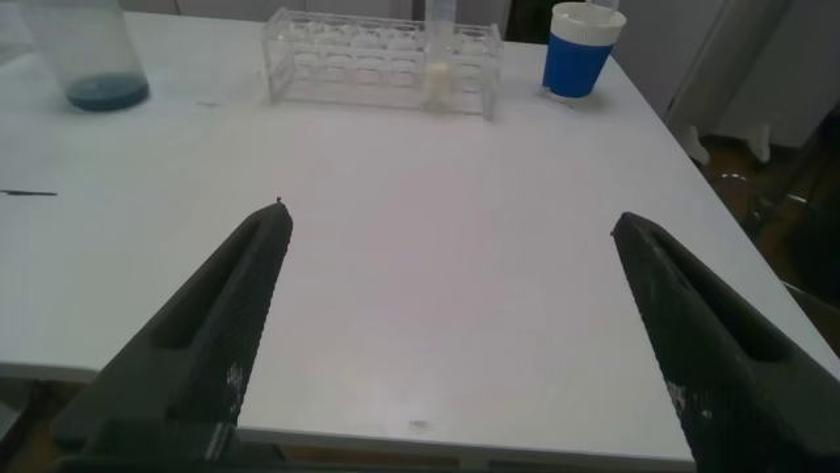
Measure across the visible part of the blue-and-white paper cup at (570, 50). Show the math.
Actual span ≈ 6.3 cm
Edges: (549, 45), (606, 60)
Apparent span = √((606 - 549)² + (60 - 45)²) = 59 px
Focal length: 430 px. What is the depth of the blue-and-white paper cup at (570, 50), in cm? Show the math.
Depth = focal length × actual span / apparent span = 430 × 6.3 / 59 = 45.9 cm
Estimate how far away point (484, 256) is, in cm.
30.8
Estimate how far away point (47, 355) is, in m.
0.24
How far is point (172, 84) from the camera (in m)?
0.47
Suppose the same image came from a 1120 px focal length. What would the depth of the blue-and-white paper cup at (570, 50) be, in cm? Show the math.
Depth = focal length × actual span / apparent span = 1120 × 6.3 / 59 = 119.6 cm
